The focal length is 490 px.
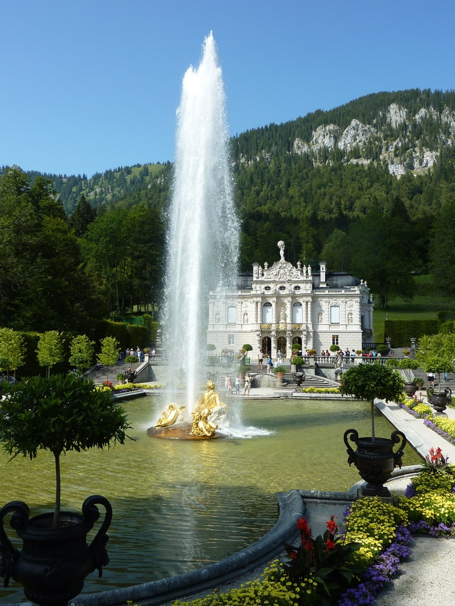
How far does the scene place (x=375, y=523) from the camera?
26.1 ft

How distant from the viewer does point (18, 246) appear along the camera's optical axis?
4375 centimetres

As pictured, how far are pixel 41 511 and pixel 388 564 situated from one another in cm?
690

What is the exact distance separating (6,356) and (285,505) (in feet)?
87.0

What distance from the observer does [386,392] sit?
10.7m

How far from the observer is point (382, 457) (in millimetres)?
9094

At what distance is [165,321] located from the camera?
88.0ft

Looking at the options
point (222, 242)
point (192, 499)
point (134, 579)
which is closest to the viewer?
point (134, 579)

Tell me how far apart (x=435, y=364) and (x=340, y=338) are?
33.0 m

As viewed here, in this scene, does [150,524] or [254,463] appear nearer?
[150,524]

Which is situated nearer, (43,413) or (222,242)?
(43,413)

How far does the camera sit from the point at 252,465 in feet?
47.2

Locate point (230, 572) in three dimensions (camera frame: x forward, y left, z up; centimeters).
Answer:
(700, -4, -387)

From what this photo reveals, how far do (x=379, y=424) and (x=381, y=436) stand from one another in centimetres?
299

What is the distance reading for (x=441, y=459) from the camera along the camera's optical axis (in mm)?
11234

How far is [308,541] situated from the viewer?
6406 mm

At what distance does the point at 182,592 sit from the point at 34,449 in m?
2.80

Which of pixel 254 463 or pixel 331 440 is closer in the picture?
pixel 254 463

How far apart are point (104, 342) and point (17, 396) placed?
3775 centimetres

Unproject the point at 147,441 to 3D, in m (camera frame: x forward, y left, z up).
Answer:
(17.86, 2.94, -5.06)

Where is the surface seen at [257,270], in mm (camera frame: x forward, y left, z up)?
(62688, -3897, 4240)

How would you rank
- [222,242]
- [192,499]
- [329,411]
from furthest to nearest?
[222,242]
[329,411]
[192,499]

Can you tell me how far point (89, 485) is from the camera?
12273 mm
